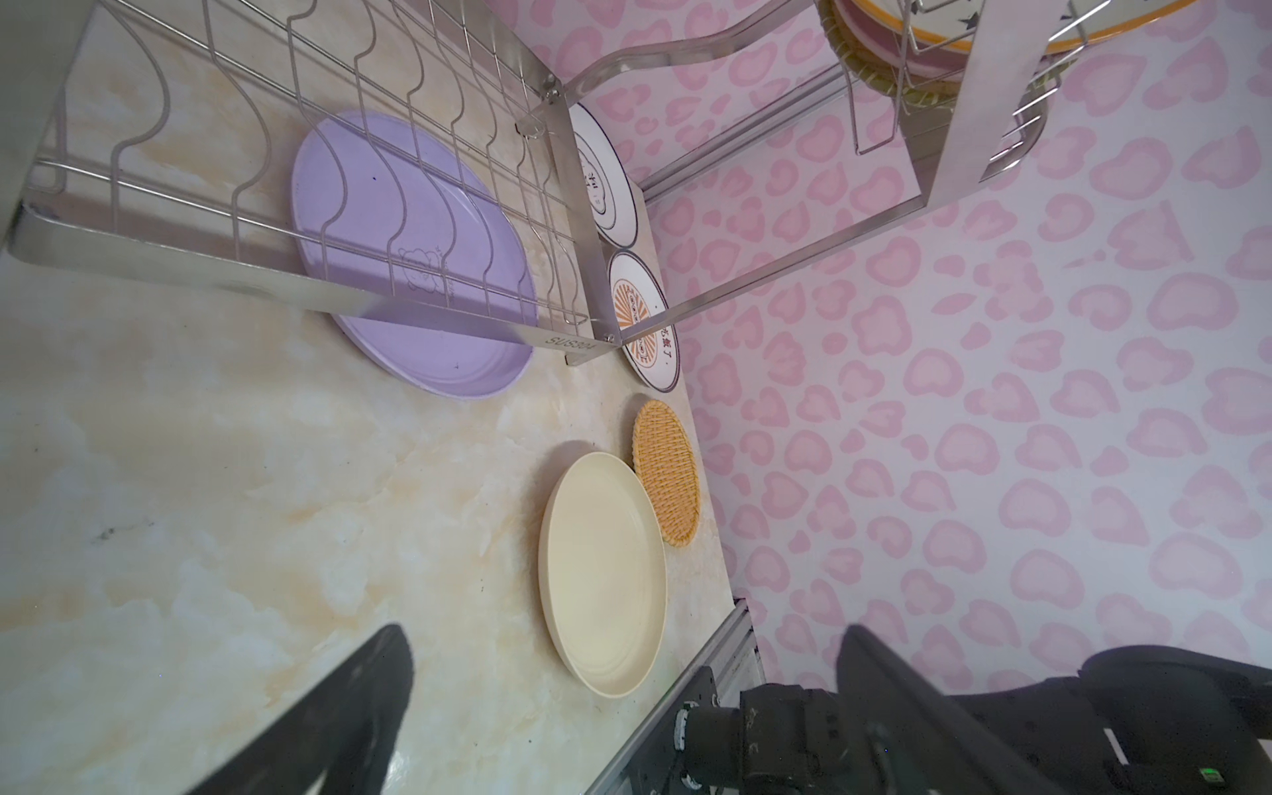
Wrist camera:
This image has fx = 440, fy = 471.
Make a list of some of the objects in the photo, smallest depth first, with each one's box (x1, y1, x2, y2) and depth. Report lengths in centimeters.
1. woven basket: [816, 0, 959, 108], 28.3 cm
2. purple plate: [292, 111, 537, 399], 30.7 cm
3. cream plate: [539, 452, 667, 698], 42.0 cm
4. woven basket: [633, 400, 701, 547], 60.2 cm
5. white plate with yellow rim: [610, 251, 680, 393], 66.7 cm
6. cream plate: [570, 105, 639, 248], 68.2 cm

